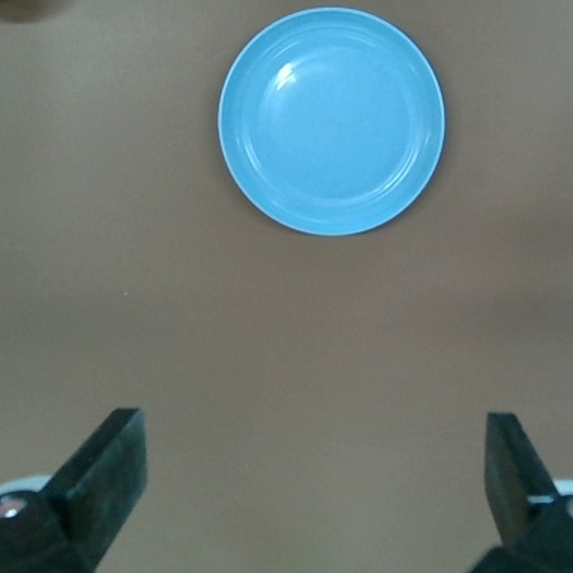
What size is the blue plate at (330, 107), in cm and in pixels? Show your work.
Actual size ~ 20.1 cm
Opposite edges: (331, 8), (331, 234)
Apparent size = 234 - 8 = 226 px
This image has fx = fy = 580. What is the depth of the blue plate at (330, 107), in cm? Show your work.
Depth = focal length * actual size / apparent size = 580 * 20.1 / 226 = 51.6 cm
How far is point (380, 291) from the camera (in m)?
0.565
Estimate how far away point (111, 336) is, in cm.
57.7
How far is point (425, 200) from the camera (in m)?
0.547
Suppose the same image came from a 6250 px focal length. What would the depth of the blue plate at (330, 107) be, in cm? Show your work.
Depth = focal length * actual size / apparent size = 6250 * 20.1 / 226 = 555.9 cm
